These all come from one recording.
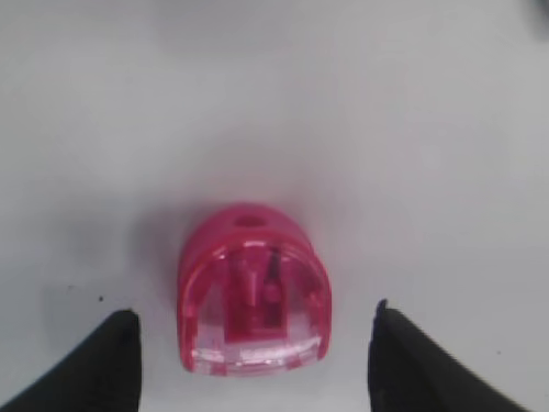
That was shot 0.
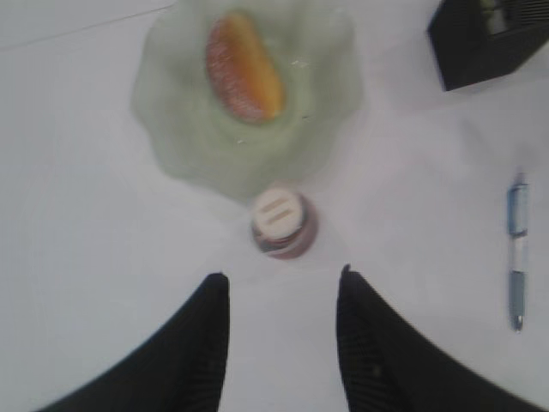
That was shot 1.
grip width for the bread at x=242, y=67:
63 mm
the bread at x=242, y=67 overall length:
108 mm
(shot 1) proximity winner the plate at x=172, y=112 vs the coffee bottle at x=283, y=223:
the coffee bottle
